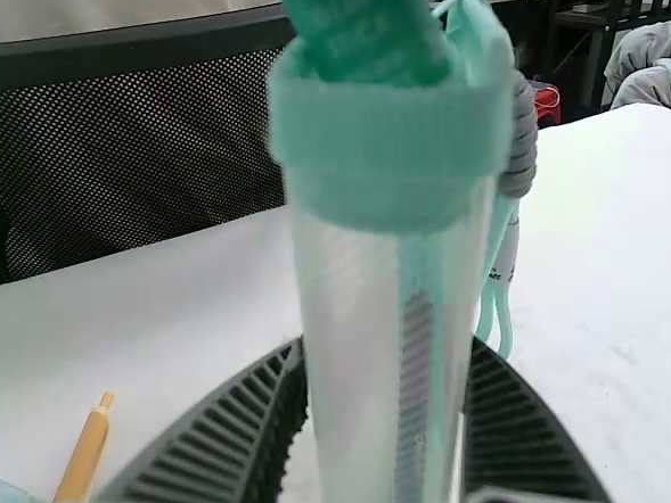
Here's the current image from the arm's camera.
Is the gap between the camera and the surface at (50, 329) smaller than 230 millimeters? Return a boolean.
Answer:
false
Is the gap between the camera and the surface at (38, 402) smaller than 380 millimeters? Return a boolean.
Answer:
true
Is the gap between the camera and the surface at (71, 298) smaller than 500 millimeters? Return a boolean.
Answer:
true
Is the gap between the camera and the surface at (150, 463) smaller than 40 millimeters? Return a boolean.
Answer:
false
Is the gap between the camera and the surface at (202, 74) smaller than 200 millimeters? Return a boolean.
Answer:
false
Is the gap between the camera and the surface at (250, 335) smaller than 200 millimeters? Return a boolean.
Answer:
false
